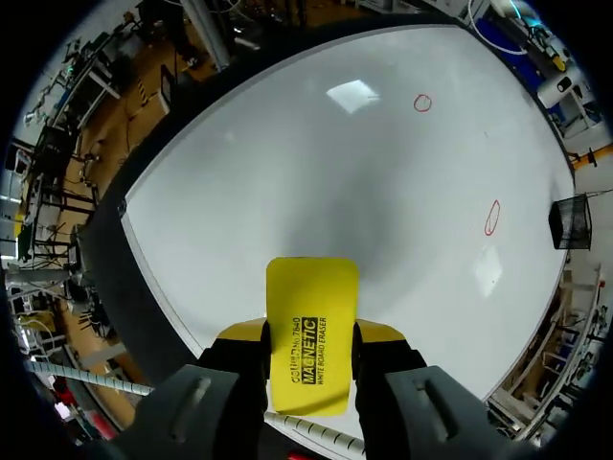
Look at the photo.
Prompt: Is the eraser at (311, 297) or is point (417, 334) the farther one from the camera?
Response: Point (417, 334).

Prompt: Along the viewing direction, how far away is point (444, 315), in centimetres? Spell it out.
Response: Sixteen centimetres.

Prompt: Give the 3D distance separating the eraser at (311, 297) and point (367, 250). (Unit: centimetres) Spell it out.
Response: Nine centimetres.

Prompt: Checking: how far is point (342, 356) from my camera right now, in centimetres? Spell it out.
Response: Nine centimetres.

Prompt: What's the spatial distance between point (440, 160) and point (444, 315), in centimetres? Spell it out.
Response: Sixteen centimetres.

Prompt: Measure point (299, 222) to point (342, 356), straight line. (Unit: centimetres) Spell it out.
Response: Eleven centimetres.

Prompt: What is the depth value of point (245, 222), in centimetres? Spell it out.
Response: Seventeen centimetres.

